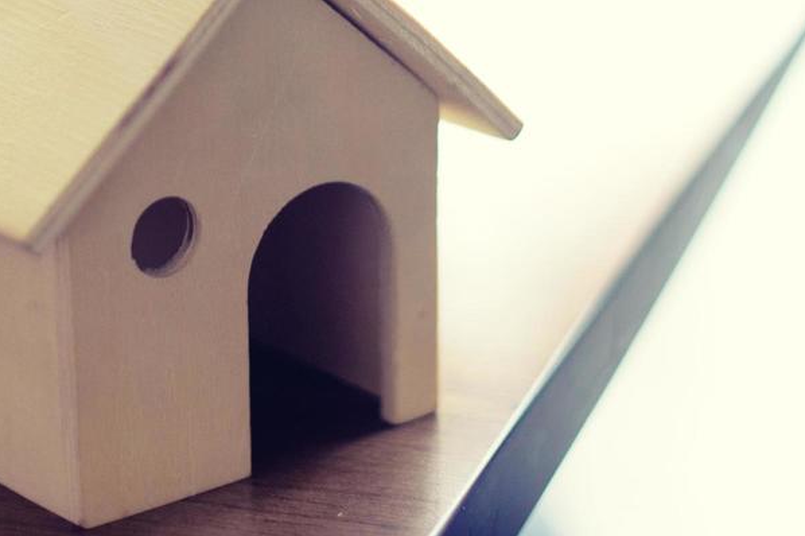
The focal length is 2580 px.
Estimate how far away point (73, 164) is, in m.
0.367
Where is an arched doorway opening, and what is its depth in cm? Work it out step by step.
Pixel: (318, 322)
Opposite edges: (299, 453), (341, 181)
Span in pixels = √((341 − 299)² + (453 − 181)²) = 275 px
Physical span ≈ 4.5 cm
Depth = focal length × physical span / span in pixels = 2580 × 4.5 / 275 = 42.2 cm
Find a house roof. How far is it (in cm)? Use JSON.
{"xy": [61, 37], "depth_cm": 38.8}
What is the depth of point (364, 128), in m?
0.403
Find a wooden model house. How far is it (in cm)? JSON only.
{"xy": [127, 175], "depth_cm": 37.8}
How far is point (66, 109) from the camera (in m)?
0.375
